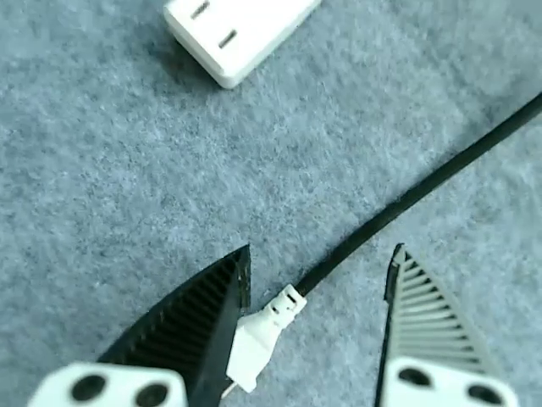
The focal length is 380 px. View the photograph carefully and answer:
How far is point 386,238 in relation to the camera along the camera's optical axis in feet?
0.472

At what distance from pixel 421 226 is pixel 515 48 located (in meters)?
0.072

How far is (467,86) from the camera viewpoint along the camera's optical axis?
13.8 cm

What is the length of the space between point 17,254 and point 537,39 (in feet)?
0.671

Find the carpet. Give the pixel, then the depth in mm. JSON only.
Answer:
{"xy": [102, 170], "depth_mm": 137}

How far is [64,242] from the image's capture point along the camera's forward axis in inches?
5.51

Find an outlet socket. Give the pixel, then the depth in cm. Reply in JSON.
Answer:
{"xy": [233, 35], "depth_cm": 11.4}

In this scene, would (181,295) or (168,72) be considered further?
(168,72)

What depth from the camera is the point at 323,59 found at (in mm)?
136

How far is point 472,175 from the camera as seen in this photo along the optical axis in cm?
14.2

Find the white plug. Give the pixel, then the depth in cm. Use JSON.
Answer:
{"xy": [256, 338], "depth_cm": 13.8}

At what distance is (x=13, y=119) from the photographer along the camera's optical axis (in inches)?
5.29

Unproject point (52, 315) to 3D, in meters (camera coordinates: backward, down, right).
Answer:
(-0.144, 0.042, -0.082)

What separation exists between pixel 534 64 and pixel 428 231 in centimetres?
7.1

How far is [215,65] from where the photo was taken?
116 millimetres

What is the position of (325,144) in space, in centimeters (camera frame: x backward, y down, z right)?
(-13.9, -2.2, 2.0)

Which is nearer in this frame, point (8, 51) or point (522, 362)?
point (8, 51)

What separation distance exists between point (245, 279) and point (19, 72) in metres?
0.106

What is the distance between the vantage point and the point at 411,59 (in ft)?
0.449

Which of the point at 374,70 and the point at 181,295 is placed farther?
the point at 374,70
